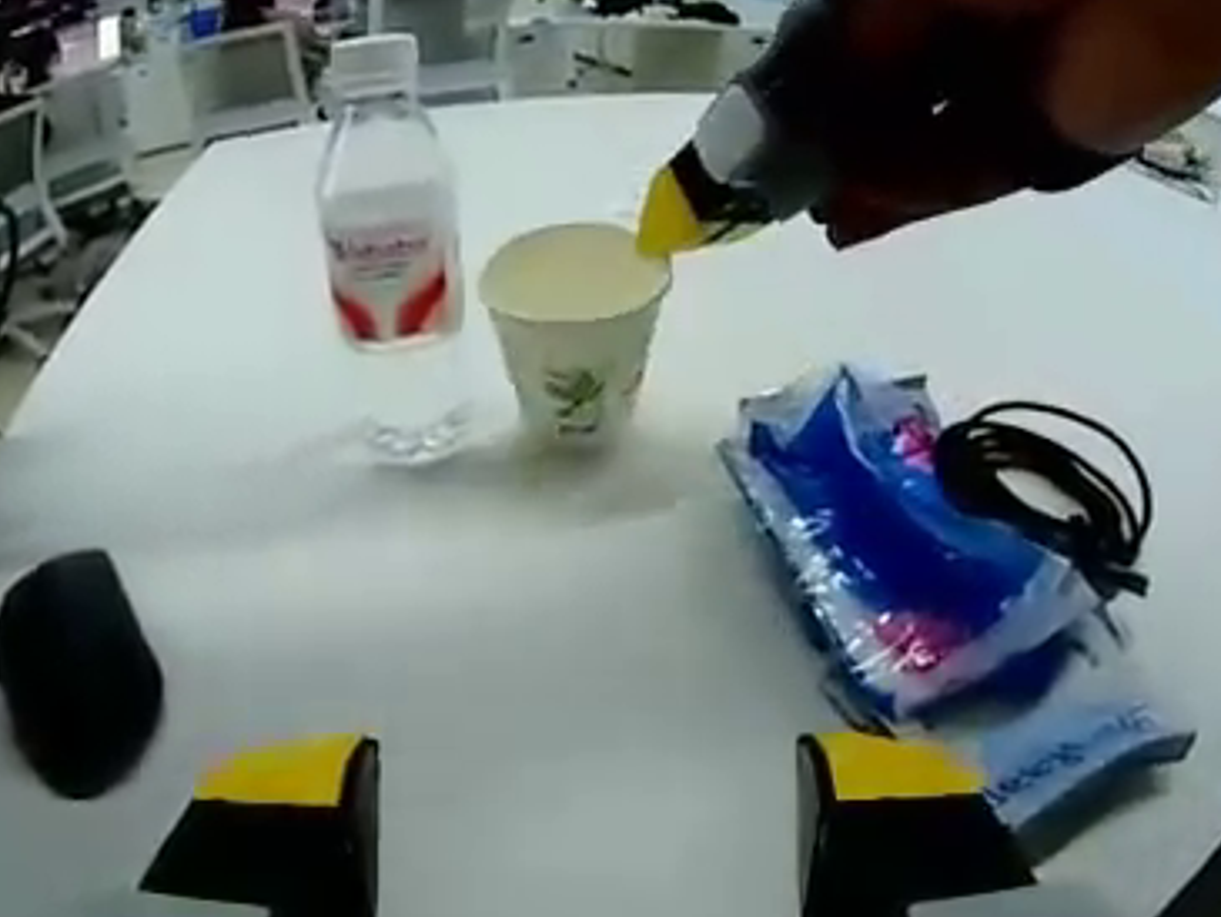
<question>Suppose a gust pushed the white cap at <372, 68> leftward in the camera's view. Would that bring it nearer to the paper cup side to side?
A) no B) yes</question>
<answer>A</answer>
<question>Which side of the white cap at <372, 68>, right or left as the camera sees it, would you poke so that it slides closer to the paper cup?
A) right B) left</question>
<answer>B</answer>
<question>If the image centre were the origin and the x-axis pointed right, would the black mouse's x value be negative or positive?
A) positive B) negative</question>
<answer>B</answer>
